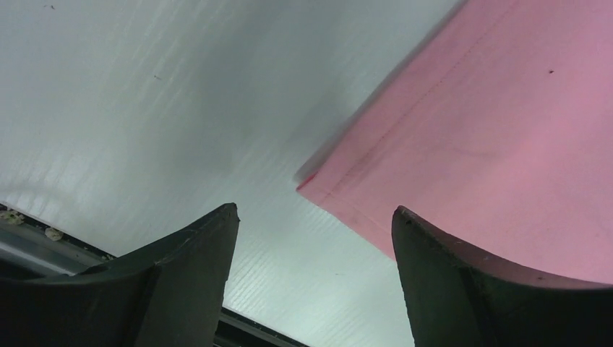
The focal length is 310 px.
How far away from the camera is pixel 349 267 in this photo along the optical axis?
20.4 cm

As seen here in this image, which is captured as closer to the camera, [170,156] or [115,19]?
[115,19]

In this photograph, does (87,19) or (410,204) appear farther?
(410,204)

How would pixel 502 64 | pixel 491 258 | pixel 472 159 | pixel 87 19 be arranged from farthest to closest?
pixel 472 159
pixel 502 64
pixel 87 19
pixel 491 258

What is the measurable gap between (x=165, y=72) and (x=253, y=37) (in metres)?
0.044

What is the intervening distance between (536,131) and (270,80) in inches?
5.73

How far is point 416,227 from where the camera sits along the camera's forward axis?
0.375ft

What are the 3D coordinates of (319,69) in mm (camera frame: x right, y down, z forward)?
(4, -49, 148)

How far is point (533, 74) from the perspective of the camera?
15.6 cm

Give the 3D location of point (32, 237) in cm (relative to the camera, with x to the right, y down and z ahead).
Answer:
(-15.9, 3.6, 17.6)

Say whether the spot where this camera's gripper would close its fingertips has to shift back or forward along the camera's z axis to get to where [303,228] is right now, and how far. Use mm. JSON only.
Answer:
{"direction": "forward", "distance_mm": 39}

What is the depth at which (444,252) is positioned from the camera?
0.292ft

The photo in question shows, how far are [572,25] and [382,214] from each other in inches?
5.18

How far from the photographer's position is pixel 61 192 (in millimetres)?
166

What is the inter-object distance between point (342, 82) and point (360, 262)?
0.116 m

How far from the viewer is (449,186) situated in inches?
7.15

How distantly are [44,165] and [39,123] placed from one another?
2.3cm

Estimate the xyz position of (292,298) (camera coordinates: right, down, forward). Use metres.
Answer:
(-0.013, 0.086, 0.213)

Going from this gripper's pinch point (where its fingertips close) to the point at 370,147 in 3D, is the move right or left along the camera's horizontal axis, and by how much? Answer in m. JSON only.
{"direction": "right", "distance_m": 0.031}

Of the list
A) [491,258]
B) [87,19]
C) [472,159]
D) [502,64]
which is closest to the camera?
[491,258]

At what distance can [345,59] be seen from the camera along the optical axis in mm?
147

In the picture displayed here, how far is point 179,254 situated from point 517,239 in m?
0.209

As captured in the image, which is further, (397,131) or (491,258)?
(397,131)

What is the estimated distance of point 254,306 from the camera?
215 millimetres

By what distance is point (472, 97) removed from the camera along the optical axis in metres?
0.159

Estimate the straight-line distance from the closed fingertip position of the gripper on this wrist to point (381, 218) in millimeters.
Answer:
58

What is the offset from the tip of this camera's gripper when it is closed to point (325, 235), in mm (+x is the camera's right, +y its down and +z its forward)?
(8, 18, 42)
